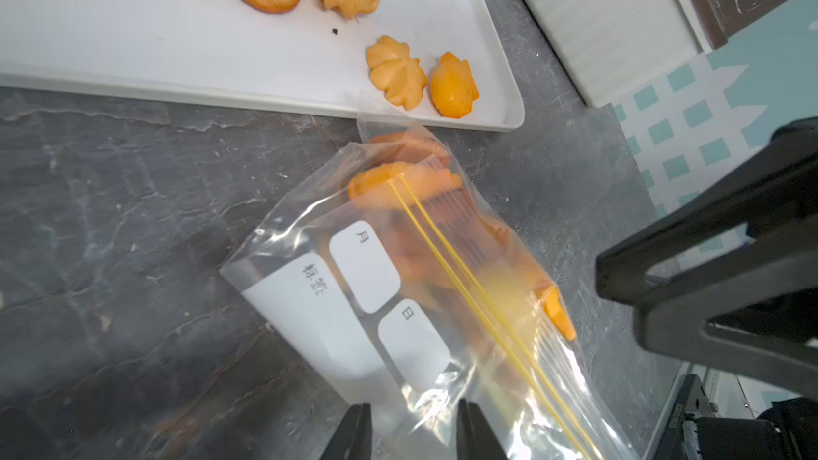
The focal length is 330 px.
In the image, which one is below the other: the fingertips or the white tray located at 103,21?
In the image, the fingertips are below the white tray located at 103,21.
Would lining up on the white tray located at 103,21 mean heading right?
no
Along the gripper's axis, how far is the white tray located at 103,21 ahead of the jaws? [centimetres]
About 7.2 centimetres along the axis.
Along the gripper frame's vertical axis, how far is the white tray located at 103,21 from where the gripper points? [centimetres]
It's 9.8 centimetres up.
